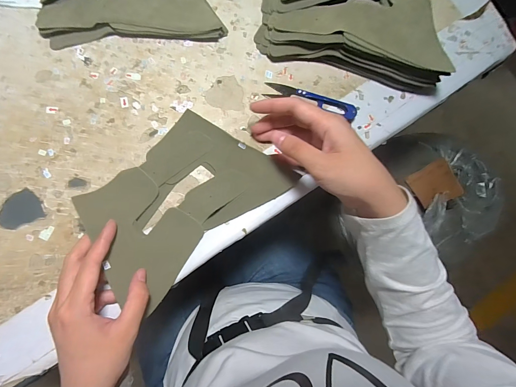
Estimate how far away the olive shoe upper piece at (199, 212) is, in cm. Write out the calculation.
Edges: (119, 305), (280, 162)
True size ≈ 21.7 cm
Size in pixels = √((280 − 119)² + (305 − 162)²) = 215 px
Focal length ≈ 280 px
Depth = focal length × true size / size in pixels = 280 × 21.7 / 215 = 28.3 cm
